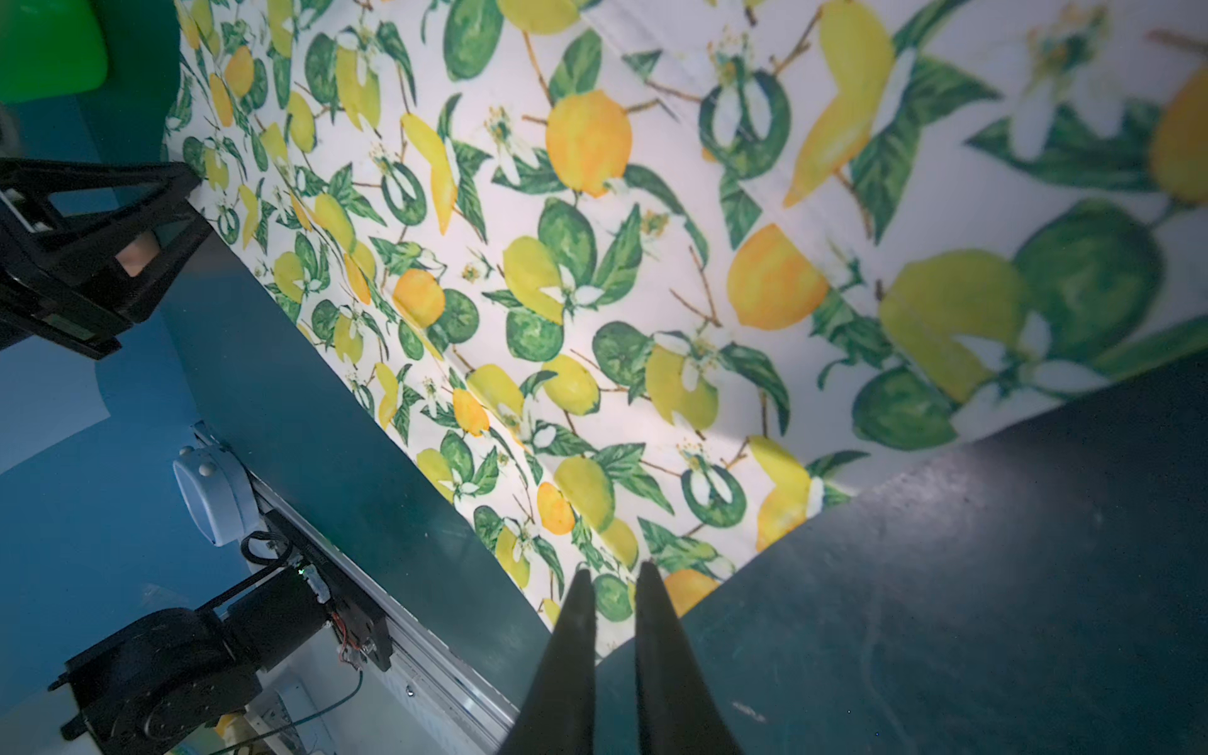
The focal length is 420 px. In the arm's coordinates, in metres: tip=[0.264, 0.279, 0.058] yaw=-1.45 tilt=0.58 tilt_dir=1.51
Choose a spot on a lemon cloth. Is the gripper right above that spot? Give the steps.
Lemon cloth: at (689, 258)
Spot straight below the gripper: (694, 502)
Error right in the image ≈ -0.006 m
Error up in the image ≈ 0.067 m
Image right, in the arm's axes = (cos(yaw), sin(yaw)) = (cos(-1.45), sin(-1.45)) = (0.121, -0.993)
Image up, in the arm's axes = (-sin(yaw), cos(yaw)) = (0.993, 0.121)
Move = error right · image right + error up · image up = -0.006 · (0.121, -0.993) + 0.067 · (0.993, 0.121) = (0.066, 0.014) m
Target = tip + move = (0.264, 0.279) + (0.066, 0.014) = (0.330, 0.293) m
Length of the move = √(0.066² + 0.014²) = 0.067 m
Lined up (within 0.02 m)? 0.067 ≥ 0.02, so no
